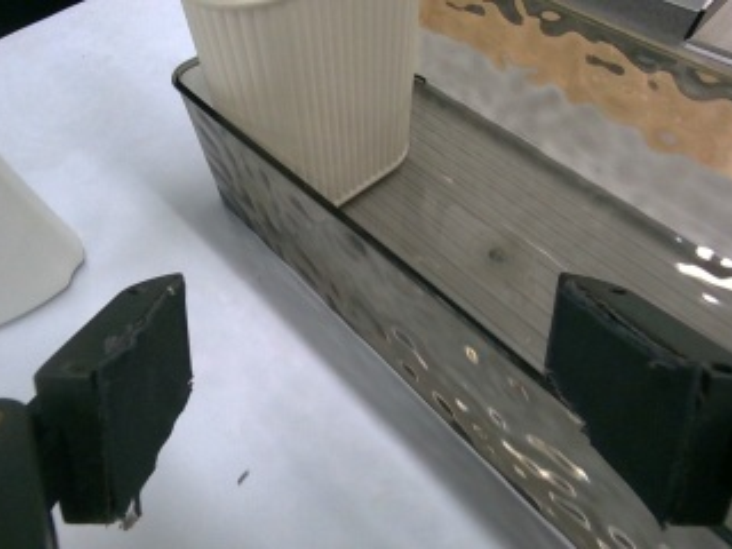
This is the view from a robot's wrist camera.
<question>Find the ribbed cream bottle. Give the pixel, then the depth in centimetres. Return JSON.</question>
<answer>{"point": [312, 78], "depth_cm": 18.5}</answer>
<question>I want to know how far the spot at pixel (x=85, y=316) is from the camera. Give it in centimetres. Return JSON.</question>
<answer>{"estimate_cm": 22.6}</answer>
